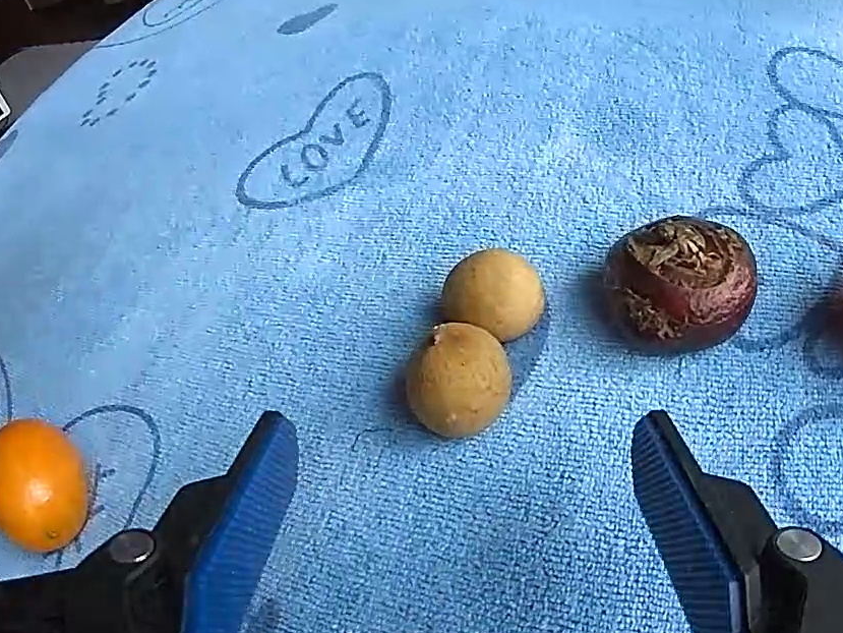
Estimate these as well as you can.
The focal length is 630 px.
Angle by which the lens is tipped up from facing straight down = 39 deg
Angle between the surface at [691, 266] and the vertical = 79 deg
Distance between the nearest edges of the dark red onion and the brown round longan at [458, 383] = 2.8 centimeters
